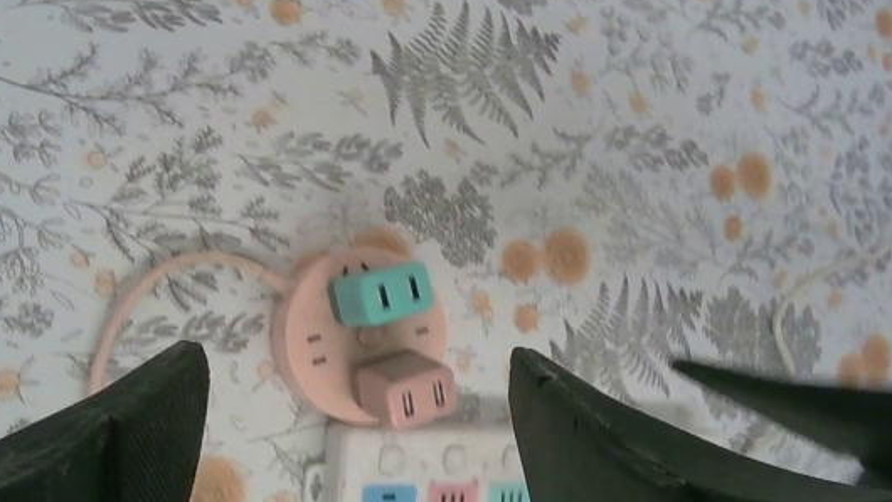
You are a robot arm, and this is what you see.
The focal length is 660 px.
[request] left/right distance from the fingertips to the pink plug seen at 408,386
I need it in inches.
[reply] 1.0in to the right
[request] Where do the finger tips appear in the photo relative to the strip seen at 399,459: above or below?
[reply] above
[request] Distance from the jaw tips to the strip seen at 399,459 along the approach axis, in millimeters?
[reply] 82mm
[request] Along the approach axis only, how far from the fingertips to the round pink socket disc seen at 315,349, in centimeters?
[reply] 12.2cm
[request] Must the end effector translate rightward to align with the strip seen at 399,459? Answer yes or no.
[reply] yes
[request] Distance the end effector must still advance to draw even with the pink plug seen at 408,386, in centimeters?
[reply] 8.8cm
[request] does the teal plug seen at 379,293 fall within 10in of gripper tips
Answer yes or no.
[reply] yes
